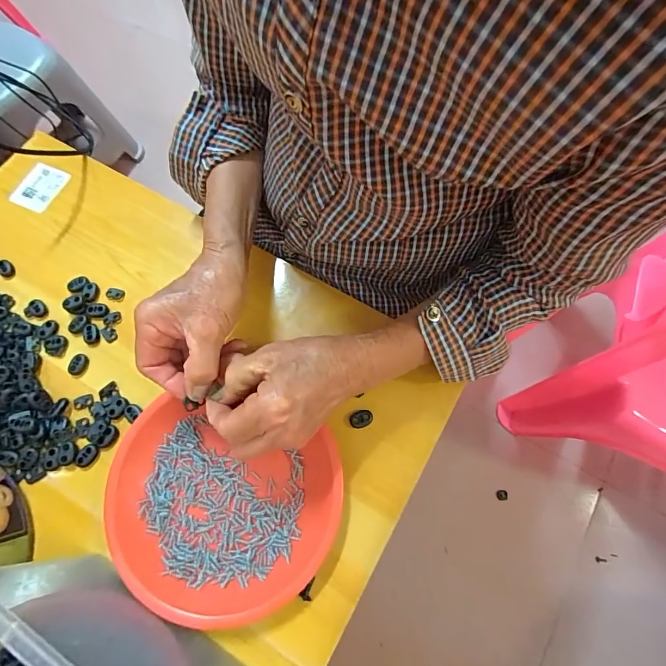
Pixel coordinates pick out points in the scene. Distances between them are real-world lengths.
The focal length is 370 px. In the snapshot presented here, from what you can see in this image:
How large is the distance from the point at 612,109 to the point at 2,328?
19.94 inches

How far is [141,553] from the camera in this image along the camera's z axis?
0.999ft

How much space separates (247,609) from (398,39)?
38.5 centimetres

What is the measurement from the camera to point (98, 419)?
35.0 cm

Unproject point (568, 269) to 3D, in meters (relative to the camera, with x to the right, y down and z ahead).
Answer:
(0.160, -0.043, 0.250)

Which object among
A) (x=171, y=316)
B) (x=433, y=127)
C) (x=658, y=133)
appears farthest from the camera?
(x=171, y=316)

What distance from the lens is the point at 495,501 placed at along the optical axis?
767 millimetres

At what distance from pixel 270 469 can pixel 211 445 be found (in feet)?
0.20

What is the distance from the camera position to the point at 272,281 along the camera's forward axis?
0.39 metres

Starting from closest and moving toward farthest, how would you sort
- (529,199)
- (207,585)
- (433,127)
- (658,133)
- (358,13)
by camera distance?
(658,133) → (358,13) → (433,127) → (529,199) → (207,585)

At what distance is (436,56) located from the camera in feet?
0.54

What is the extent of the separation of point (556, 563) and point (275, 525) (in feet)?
2.27

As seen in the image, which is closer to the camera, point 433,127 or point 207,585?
point 433,127

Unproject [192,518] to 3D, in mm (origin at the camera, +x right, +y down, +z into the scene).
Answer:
(-123, 163, 324)

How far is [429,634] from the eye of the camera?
680mm

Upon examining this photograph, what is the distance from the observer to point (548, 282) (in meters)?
0.29

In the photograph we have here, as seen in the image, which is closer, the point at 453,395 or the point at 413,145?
the point at 413,145

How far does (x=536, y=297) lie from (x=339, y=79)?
0.790ft

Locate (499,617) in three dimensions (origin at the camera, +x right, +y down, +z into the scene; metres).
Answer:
(0.310, 0.530, 0.686)

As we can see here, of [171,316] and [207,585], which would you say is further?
[207,585]

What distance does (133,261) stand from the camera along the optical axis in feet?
1.34

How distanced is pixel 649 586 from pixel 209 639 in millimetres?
863

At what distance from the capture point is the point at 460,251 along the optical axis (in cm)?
34.9
